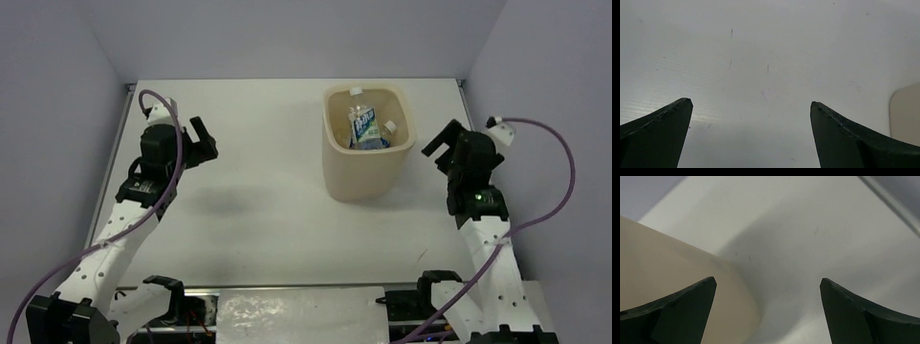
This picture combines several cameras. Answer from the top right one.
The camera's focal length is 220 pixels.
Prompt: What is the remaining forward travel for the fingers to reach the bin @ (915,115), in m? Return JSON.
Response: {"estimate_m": 0.11}

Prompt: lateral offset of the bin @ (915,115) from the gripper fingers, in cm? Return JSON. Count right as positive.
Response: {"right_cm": 27}

